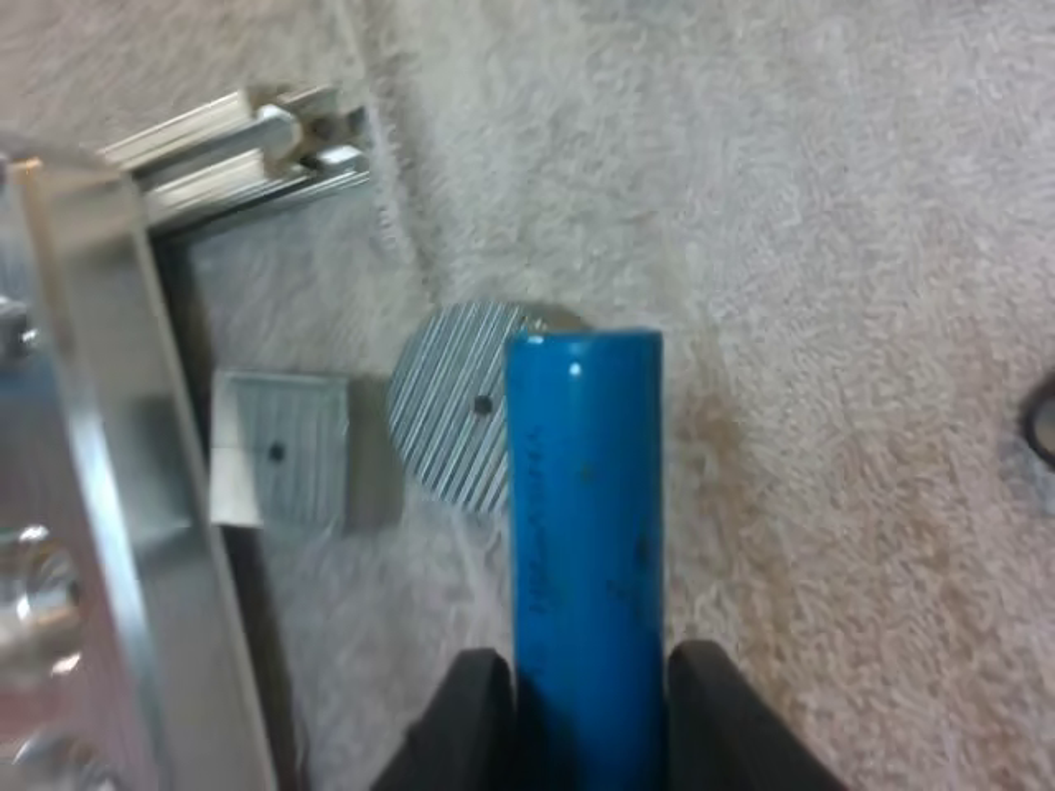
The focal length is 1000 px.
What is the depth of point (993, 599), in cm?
21.5
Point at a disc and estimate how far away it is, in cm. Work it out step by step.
Location: (454, 424)
Endpoints: (436, 497), (478, 302)
Apparent span = √((478 − 436)² + (497 − 302)²) = 199 px
Real span ≈ 4.7 cm
Depth = focal length × real span ÷ apparent span = 1000 × 4.7 ÷ 199 = 23.6 cm
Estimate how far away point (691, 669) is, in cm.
8.8
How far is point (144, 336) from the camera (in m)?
0.256
